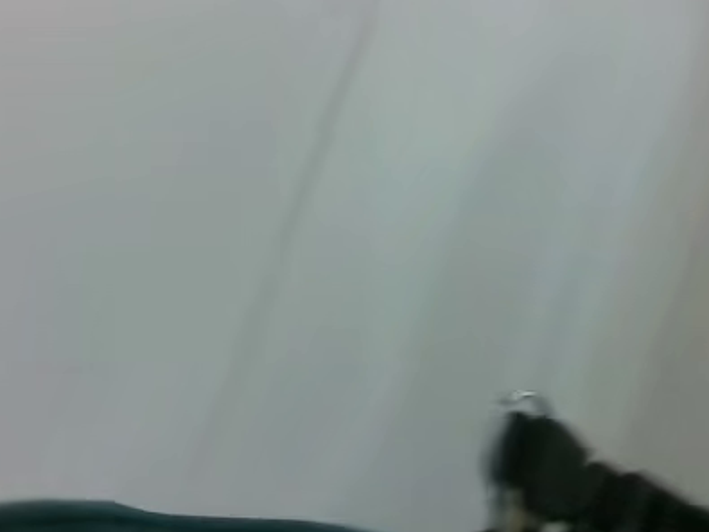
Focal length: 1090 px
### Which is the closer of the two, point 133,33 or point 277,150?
point 133,33

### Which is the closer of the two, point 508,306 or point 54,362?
point 54,362

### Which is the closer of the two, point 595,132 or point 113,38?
point 113,38

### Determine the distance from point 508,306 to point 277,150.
41.5 cm

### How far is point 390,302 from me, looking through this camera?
81.8 cm

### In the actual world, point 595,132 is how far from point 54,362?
68.0 cm

